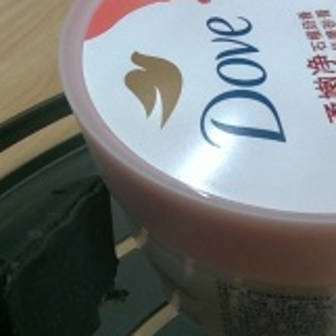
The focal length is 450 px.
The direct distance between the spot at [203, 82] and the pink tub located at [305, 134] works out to 1.9 centimetres.
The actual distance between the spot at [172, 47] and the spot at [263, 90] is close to 1.9 centimetres.
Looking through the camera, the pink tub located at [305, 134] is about 6.5 centimetres away.
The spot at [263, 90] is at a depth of 7.1 centimetres.
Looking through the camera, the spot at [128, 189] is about 7.1 centimetres away.
